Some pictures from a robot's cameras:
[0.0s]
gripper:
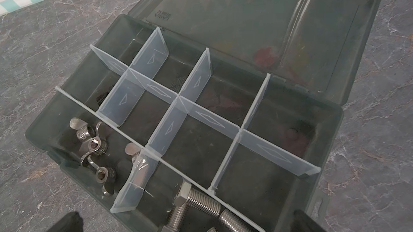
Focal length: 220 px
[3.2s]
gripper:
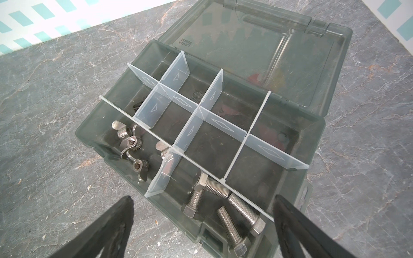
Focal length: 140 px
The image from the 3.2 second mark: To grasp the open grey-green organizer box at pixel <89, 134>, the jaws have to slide left.
